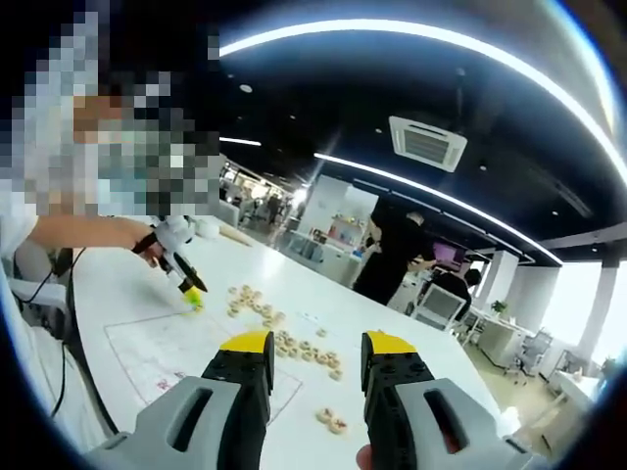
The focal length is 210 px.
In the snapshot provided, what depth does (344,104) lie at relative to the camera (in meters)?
2.29

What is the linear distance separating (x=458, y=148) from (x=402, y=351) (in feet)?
8.38

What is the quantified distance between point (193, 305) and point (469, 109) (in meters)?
2.43

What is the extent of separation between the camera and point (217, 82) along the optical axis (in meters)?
2.42

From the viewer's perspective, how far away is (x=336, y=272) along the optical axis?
3443 mm

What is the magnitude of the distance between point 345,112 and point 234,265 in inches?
102.13

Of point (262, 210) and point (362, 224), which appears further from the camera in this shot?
point (262, 210)

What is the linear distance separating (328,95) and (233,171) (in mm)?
3430

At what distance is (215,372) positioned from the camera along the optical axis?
6.3 cm

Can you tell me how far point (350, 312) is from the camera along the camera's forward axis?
0.79 metres

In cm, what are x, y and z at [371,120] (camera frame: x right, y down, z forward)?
(74.9, -157.9, 243.1)

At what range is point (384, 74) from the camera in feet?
4.86

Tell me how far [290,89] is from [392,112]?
141.0 centimetres

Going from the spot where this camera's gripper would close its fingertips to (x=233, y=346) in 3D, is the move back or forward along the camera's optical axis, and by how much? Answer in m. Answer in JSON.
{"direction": "back", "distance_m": 0.042}

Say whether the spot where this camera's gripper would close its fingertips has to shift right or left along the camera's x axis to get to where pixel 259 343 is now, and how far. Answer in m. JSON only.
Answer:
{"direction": "left", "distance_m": 0.040}

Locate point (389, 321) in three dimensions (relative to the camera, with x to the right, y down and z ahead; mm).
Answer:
(328, 384, 840)

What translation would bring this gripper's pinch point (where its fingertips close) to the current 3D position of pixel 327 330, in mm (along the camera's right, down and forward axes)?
(22, 225, 448)

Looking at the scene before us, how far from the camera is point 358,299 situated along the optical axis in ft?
3.41

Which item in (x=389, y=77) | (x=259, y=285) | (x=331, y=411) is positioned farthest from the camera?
(x=389, y=77)

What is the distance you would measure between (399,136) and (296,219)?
3.38 metres

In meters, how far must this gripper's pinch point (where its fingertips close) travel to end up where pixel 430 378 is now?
0.08

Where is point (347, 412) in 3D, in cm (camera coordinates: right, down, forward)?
(5.4, 31.0, 26.3)

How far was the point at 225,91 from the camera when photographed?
8.747 ft

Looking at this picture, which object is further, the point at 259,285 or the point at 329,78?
the point at 329,78

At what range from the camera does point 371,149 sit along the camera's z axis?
10.739ft

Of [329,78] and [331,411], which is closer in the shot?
[331,411]

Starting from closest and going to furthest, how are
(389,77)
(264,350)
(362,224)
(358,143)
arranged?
(264,350) → (389,77) → (358,143) → (362,224)
